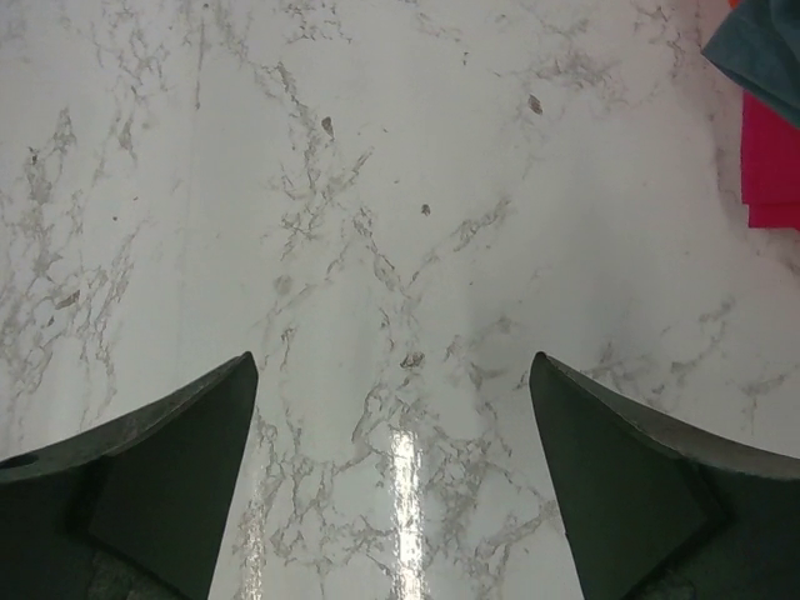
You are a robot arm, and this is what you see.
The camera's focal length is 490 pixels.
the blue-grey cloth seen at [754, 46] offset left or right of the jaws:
Right by 13 centimetres.
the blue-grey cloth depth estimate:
17 centimetres.
